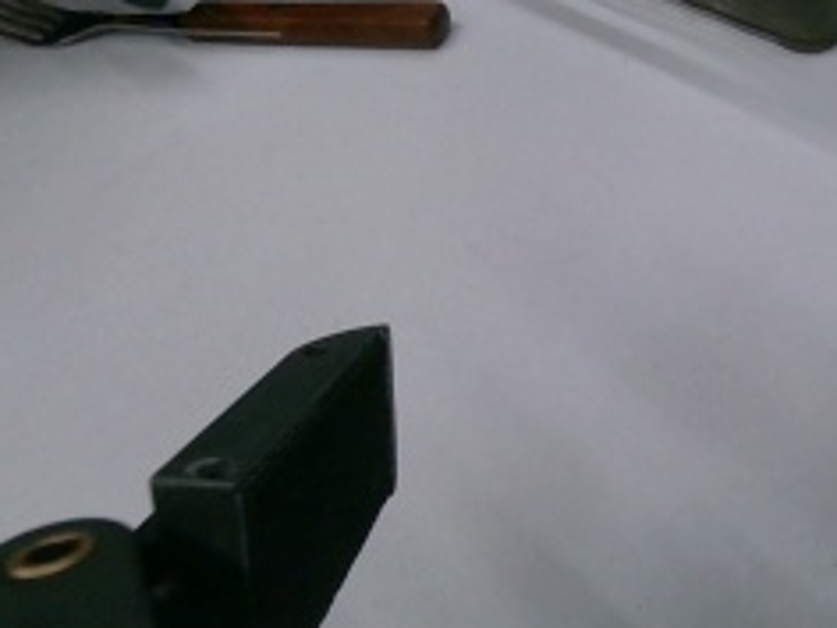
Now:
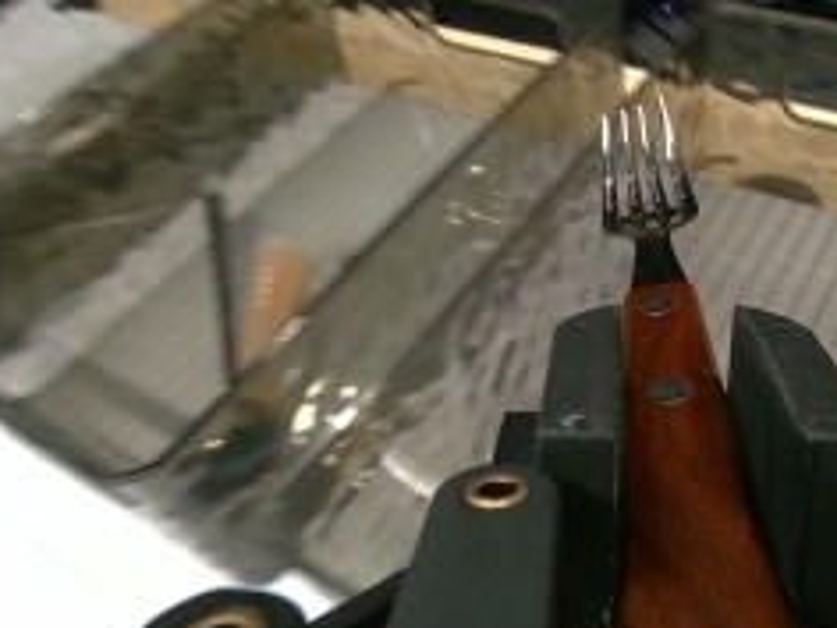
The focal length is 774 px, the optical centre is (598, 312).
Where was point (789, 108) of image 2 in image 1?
out of view
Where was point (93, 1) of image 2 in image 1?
out of view
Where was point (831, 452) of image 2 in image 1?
on the gripper
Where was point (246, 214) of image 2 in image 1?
out of view
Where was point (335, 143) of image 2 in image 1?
out of view
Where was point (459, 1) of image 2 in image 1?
out of view
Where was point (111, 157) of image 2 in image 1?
out of view
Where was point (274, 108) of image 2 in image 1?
out of view
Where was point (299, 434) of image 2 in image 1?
out of view
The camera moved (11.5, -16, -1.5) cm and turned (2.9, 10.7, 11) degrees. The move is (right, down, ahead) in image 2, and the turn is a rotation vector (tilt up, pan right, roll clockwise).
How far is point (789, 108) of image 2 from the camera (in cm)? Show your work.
Match in image 1: out of view, so can't triangulate
Depth by eye: about 33.2 cm
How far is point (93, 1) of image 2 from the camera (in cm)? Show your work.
Match in image 1: out of view, so can't triangulate
Depth by eye: about 45.7 cm
